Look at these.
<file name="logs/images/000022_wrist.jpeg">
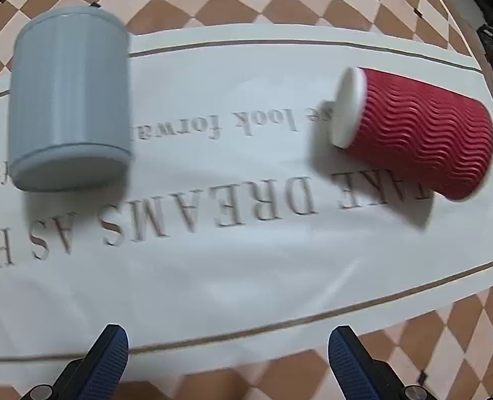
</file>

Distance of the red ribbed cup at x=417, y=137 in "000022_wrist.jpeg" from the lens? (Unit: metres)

0.177 meters

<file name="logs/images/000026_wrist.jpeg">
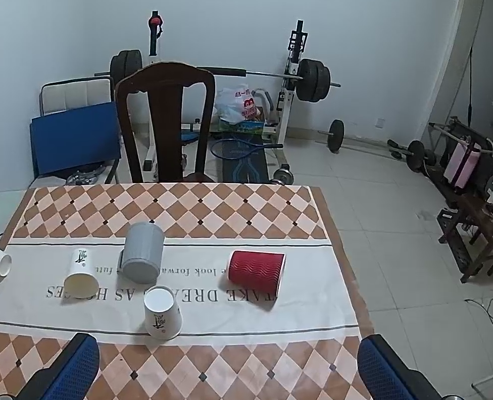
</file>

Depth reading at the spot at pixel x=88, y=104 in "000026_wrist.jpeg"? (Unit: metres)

1.402 meters

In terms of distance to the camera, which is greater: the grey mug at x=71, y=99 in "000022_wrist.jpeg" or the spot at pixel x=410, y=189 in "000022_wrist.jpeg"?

the spot at pixel x=410, y=189 in "000022_wrist.jpeg"

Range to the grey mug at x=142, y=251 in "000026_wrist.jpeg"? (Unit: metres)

0.574 meters

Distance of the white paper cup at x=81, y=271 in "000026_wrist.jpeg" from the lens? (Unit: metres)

0.527 meters

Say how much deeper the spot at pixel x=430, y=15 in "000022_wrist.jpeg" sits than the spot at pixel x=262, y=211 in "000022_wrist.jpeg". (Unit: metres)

0.084 meters

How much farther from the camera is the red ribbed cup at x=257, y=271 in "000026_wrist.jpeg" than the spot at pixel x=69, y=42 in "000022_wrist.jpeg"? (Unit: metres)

0.446 meters

